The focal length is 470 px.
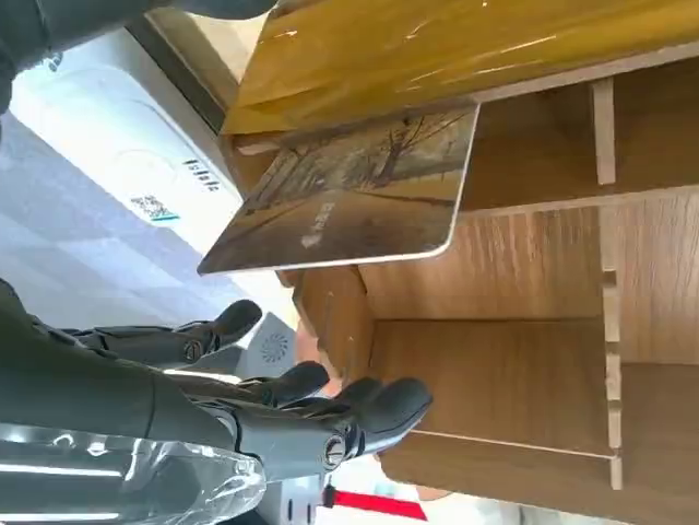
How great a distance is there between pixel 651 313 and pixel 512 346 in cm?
5.1

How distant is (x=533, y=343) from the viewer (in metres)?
0.20

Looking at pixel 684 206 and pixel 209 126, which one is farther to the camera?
pixel 209 126

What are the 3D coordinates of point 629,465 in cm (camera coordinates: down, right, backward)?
(7.8, 10.7, -18.9)

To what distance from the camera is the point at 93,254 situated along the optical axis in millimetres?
2250

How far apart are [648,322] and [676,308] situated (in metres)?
0.01

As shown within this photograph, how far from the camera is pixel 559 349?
197 mm

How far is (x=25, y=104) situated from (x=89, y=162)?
0.129 feet

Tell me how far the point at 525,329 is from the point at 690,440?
0.07 metres

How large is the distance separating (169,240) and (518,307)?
198.1 centimetres

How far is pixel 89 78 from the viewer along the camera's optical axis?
7.30 inches

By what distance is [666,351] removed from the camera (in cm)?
20.0

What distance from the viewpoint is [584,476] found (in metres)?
0.19

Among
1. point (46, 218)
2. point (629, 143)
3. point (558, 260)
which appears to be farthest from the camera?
point (46, 218)

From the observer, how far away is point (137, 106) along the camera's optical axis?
19.7 cm

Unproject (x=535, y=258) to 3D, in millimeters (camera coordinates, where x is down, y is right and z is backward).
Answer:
(-1, 71, -188)

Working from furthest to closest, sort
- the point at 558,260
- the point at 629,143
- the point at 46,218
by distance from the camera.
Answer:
the point at 46,218
the point at 558,260
the point at 629,143

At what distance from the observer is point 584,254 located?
0.18 meters

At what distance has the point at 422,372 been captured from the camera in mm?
214

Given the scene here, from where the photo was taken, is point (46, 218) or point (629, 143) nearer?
point (629, 143)

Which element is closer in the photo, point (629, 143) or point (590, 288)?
point (629, 143)

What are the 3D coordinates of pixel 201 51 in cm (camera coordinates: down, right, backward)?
(-9.8, -6.9, -21.5)

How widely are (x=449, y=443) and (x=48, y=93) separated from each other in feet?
0.77
